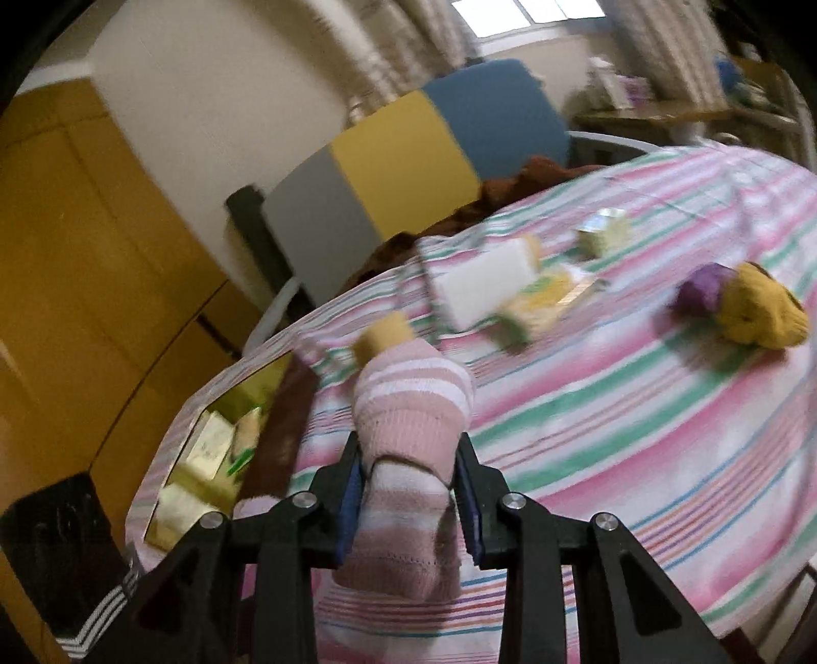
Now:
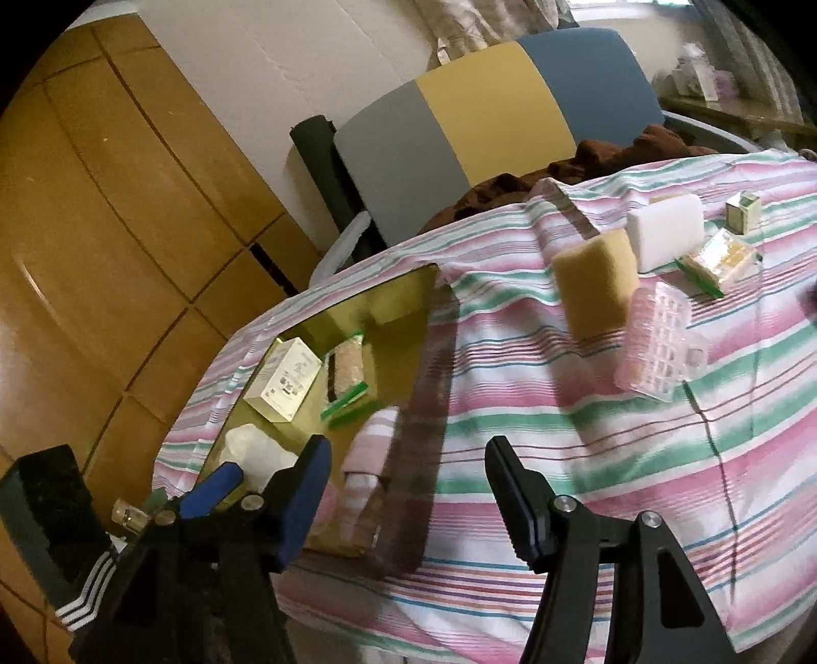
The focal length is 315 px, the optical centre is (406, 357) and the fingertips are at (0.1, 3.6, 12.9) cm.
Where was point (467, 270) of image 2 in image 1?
[331, 347]
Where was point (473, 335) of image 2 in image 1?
[320, 407]
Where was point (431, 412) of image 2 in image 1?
[276, 473]
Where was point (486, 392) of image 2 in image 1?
[315, 454]
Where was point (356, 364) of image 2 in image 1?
[252, 432]
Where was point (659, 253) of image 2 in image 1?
[475, 311]
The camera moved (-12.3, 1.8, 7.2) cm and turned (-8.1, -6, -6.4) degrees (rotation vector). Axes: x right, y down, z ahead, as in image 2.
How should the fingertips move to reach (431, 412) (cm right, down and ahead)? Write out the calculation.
In image 1: (276, 473)
Lens distortion: too large to triangulate
Estimated depth ~ 21.1 cm
Right of the camera = (x - centre x) * depth / focal length = (431 - 406) * 21.1 / 315 = 1.7 cm
Down from the camera = (y - centre y) * depth / focal length = (412 - 357) * 21.1 / 315 = 3.7 cm
Offset = (right, down, depth) - fingertips = (1.7, 3.7, 21.1) - (0.1, 3.6, 12.9) = (1.6, 0.1, 8.2) cm
Between the fingers? no
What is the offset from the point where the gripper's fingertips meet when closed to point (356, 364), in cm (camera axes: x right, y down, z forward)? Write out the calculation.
In image 1: (252, 432)
Lens distortion: too large to triangulate
Estimated depth ~ 32.5 cm
Right of the camera = (x - centre x) * depth / focal length = (356 - 406) * 32.5 / 315 = -5.2 cm
Down from the camera = (y - centre y) * depth / focal length = (364 - 357) * 32.5 / 315 = 0.7 cm
Offset = (right, down, depth) - fingertips = (-5.2, 0.7, 32.5) - (0.1, 3.6, 12.9) = (-5.3, -2.9, 19.6) cm
Between the fingers? no
